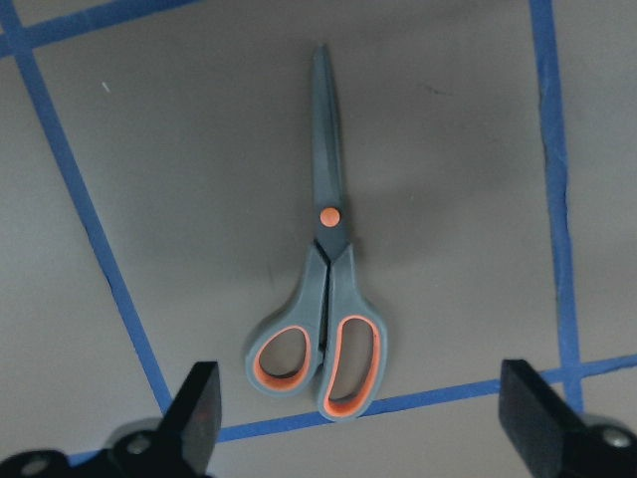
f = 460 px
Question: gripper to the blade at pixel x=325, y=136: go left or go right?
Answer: left

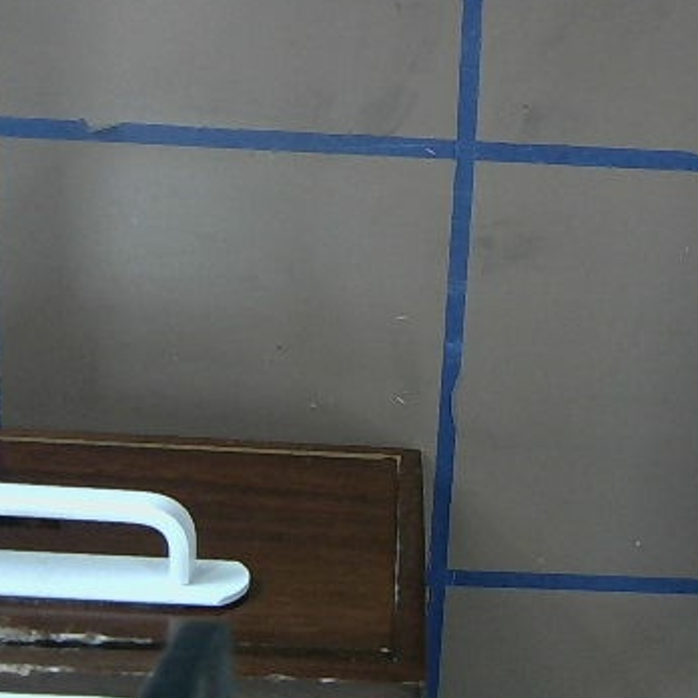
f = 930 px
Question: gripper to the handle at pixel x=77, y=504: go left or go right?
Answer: left

